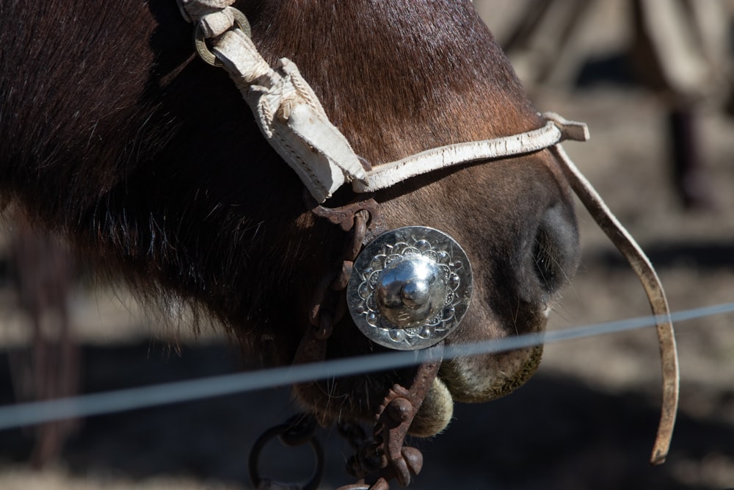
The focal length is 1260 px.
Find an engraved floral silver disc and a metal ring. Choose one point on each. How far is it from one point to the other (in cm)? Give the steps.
Engraved floral silver disc: pixel (409, 288), depth: about 76.3 cm
Metal ring: pixel (202, 40), depth: about 75.2 cm
Difference across the image: about 19.4 cm
Depth difference = 76.3 - 75.2 = 1.1 cm
Total distance = sqrt(difference across the image^2 + depth difference^2) = sqrt(19.4^2 + 1.1^2) = 19.4 cm
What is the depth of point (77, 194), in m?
0.81
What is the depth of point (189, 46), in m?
0.77
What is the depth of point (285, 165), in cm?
77.1
